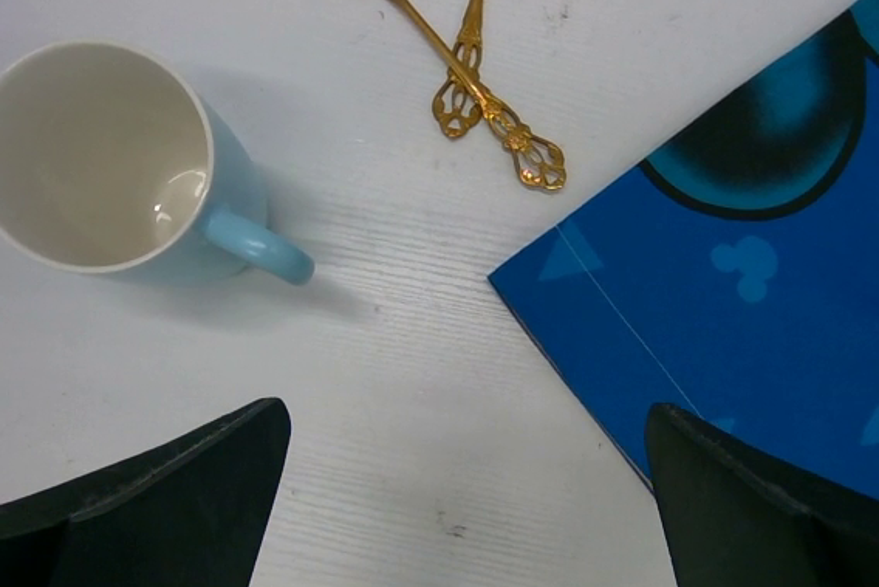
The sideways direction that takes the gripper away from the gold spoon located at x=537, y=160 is left.
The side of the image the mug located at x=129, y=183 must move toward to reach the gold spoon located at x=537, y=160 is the right.
